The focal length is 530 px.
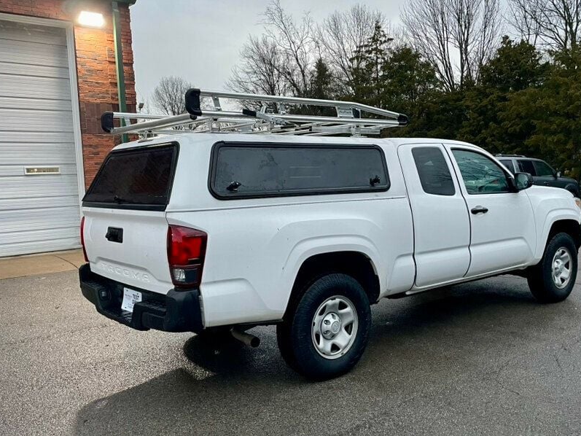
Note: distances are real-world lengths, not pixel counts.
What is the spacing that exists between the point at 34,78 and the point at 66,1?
5.08ft

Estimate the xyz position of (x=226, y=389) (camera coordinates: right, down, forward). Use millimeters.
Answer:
(-468, 1259, 3882)

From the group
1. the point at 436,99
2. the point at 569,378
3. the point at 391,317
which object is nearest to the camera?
the point at 569,378

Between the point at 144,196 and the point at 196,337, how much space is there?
1899 millimetres

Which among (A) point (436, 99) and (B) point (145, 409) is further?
(A) point (436, 99)

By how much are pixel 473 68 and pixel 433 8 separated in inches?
164

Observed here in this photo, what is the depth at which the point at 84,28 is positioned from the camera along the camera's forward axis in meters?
10.3

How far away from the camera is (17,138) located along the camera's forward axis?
10.2 meters

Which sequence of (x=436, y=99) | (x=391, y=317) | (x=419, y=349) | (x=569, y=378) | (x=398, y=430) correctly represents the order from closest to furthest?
(x=398, y=430)
(x=569, y=378)
(x=419, y=349)
(x=391, y=317)
(x=436, y=99)

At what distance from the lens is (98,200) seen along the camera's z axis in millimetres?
4361

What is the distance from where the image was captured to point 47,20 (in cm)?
1006

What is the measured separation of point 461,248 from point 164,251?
9.01 feet

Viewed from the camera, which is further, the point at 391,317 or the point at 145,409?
the point at 391,317

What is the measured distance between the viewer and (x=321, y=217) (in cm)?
383

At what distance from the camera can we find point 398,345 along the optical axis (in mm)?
4702

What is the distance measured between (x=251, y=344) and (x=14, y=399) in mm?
1760

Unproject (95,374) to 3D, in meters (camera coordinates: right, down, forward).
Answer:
(-1.57, 1.26, 4.30)

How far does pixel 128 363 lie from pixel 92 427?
3.74ft

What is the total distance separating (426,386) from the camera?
3771 millimetres

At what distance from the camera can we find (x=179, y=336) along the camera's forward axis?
5171 millimetres

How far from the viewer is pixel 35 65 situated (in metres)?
10.3

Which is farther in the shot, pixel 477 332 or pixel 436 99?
pixel 436 99

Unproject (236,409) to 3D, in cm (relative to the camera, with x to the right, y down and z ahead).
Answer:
(-36, 128, 355)
